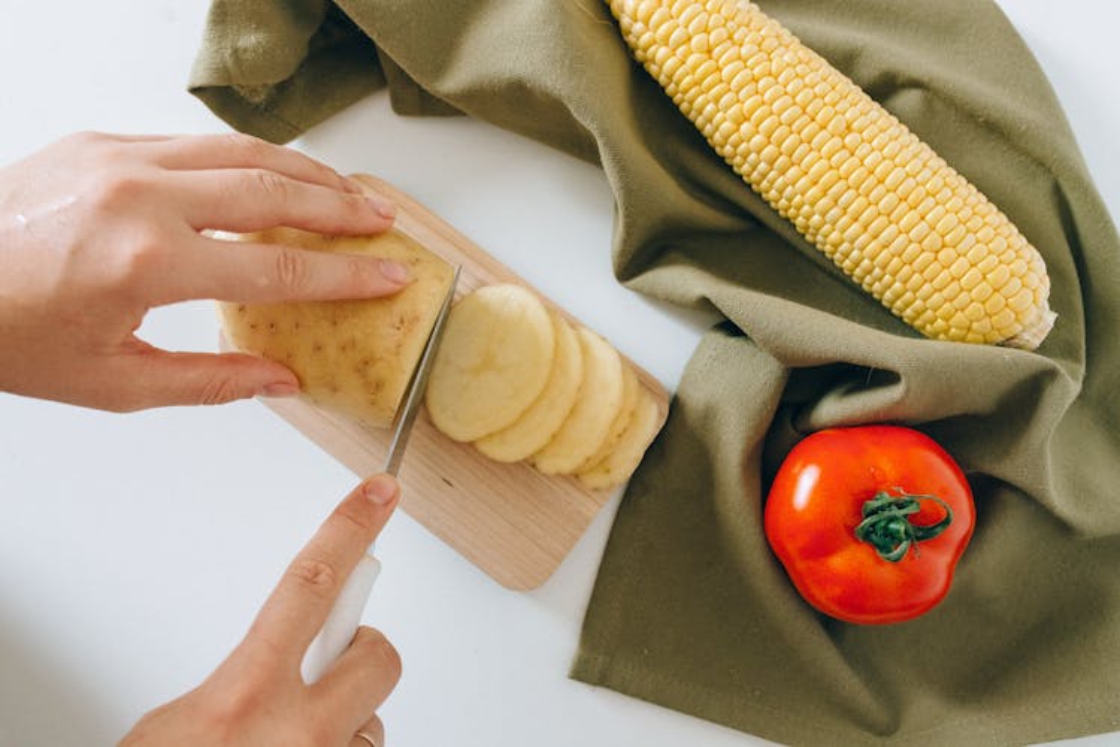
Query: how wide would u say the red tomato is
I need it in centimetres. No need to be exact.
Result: 8 cm.
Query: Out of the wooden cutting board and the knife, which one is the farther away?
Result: The wooden cutting board.
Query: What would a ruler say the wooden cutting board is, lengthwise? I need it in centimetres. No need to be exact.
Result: 19 cm.
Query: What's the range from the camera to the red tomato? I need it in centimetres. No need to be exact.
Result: 45 cm.
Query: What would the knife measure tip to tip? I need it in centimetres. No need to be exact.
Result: 15 cm.
